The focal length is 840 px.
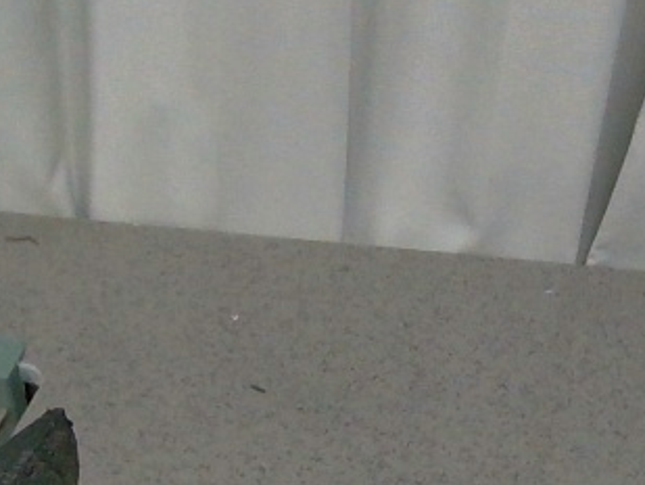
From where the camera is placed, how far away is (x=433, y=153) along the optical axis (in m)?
0.63

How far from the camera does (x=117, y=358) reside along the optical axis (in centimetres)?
53.6

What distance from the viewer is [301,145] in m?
0.63

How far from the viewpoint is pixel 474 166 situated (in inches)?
24.87

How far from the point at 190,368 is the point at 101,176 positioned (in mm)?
208

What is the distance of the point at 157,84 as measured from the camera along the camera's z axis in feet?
2.02

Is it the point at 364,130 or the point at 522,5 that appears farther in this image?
the point at 364,130

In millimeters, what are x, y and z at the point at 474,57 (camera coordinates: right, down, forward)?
(107, -129, 588)

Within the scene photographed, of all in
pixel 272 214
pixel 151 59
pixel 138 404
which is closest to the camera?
pixel 138 404

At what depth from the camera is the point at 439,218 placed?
2.166 ft

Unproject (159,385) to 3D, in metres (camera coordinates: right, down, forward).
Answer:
(-0.101, 0.089, 0.514)

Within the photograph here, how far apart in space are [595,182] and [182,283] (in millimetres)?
322

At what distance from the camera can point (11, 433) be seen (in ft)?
1.57

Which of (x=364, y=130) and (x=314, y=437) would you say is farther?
(x=364, y=130)

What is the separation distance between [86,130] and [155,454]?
0.946 ft

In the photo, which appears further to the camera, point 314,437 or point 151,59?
point 151,59

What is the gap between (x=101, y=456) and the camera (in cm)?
46.3

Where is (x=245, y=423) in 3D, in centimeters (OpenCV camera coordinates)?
(-4.6, 10.7, 49.1)

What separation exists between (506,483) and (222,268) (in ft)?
0.89

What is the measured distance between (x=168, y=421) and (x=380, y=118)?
0.900ft

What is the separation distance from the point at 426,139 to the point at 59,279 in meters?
0.29

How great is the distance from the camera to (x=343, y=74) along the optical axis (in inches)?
23.42

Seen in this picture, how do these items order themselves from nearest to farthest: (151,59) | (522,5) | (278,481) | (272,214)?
(278,481) → (522,5) → (151,59) → (272,214)
